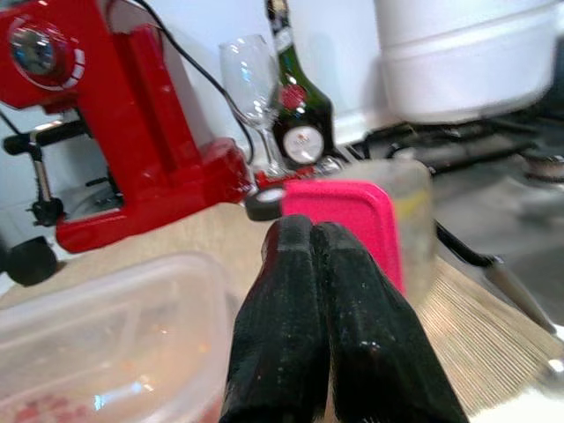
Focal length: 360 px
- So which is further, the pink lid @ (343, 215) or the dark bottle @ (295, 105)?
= dark bottle
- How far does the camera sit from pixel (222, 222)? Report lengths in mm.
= 420
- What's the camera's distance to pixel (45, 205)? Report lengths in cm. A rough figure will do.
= 51
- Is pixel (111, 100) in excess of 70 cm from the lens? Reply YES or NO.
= NO
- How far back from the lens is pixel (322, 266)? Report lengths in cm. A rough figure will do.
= 7
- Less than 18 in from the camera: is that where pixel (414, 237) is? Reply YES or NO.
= YES
